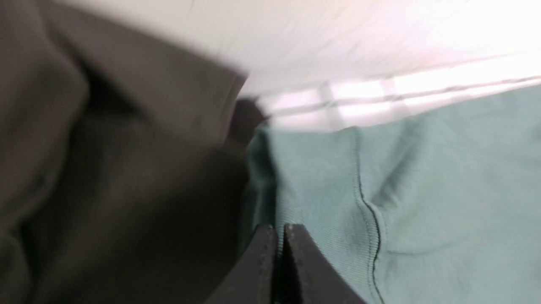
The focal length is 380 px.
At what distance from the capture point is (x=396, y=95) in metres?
0.278

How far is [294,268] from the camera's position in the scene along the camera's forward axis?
89 mm

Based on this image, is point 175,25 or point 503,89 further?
point 503,89

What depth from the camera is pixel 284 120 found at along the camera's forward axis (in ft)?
0.854

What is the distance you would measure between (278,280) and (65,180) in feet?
0.347

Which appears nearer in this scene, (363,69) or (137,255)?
(137,255)

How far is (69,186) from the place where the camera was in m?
0.160

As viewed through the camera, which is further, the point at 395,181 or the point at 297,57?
the point at 297,57

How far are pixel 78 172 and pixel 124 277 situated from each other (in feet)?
0.160

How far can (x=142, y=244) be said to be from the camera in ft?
0.531

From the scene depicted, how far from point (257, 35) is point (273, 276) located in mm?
186

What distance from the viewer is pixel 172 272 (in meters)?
0.166

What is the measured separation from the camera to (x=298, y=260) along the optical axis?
3.60 inches

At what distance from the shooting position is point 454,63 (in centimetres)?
30.4

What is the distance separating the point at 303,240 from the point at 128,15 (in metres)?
0.171

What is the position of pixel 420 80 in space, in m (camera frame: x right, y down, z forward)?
(0.112, -0.058, 0.289)

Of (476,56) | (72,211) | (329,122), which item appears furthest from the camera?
(476,56)

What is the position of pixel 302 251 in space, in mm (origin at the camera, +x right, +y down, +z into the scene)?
(8, 24, 96)

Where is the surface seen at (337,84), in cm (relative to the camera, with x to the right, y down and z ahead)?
(4.8, -5.4, 28.5)

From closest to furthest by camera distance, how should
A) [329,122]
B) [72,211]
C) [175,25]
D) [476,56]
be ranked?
1. [72,211]
2. [175,25]
3. [329,122]
4. [476,56]

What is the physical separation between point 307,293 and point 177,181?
0.108 metres

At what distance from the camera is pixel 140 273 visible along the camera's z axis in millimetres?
160
